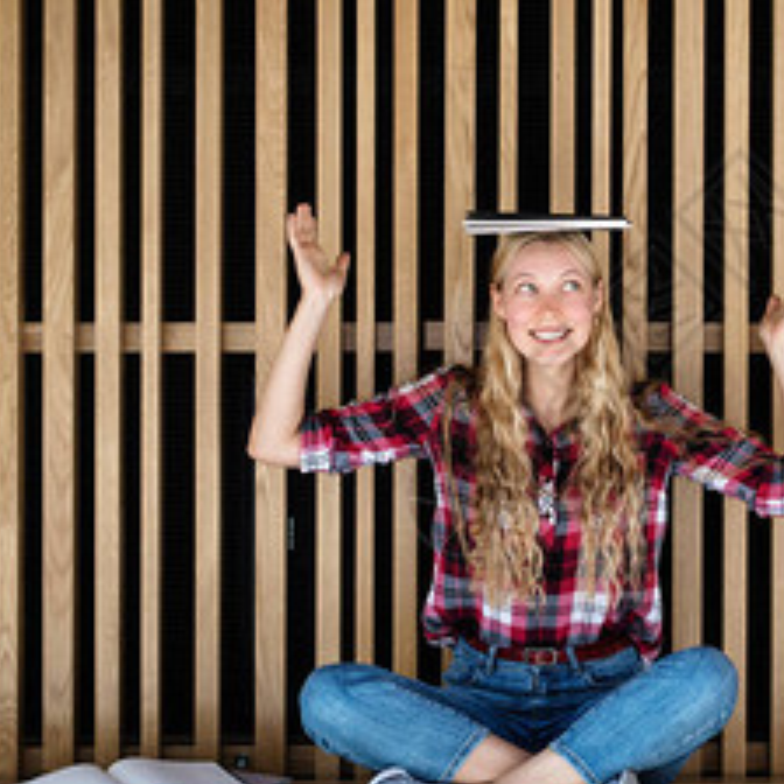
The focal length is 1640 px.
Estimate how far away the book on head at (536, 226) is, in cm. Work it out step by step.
Endpoints: (462, 225), (631, 225)
Actual size ≈ 33.7 cm
Size in the image = 631 - 462 = 169 px
Depth = focal length · actual size / size in the image = 1640 · 33.7 / 169 = 327.0 cm
